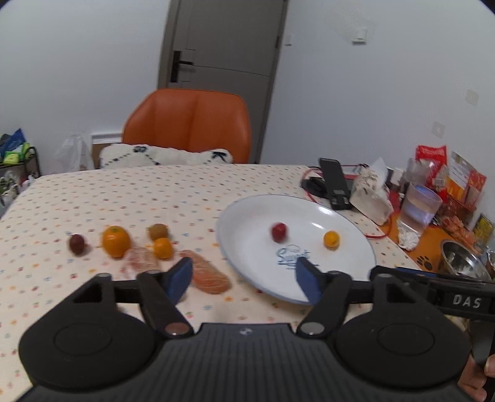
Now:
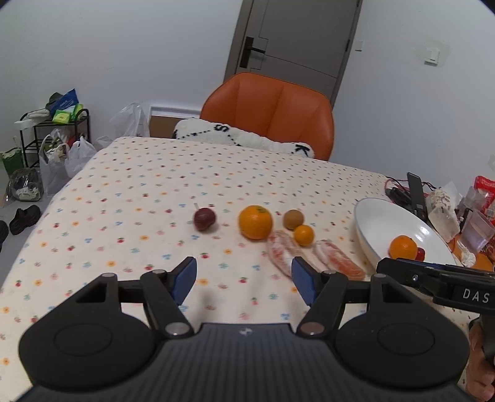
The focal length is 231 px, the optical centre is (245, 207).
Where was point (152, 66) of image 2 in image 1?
[88, 95]
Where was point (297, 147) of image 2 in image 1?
[214, 154]
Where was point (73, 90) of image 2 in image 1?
[19, 129]
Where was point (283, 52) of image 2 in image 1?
[212, 59]
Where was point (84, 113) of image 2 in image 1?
[32, 151]
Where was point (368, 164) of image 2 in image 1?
[309, 156]
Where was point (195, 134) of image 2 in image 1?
[116, 159]
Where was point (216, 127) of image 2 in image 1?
[135, 149]
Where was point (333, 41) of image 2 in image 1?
[262, 40]
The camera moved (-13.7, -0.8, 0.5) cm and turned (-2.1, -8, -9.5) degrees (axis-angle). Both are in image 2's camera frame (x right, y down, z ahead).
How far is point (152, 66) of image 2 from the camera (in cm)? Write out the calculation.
Match in image 1: (88, 95)
Lens distortion: too large to triangulate
Depth by eye ≈ 129.4 cm
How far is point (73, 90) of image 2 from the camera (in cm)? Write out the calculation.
Match in image 1: (19, 129)
Lens distortion: too large to triangulate
Depth by eye ≈ 118.7 cm
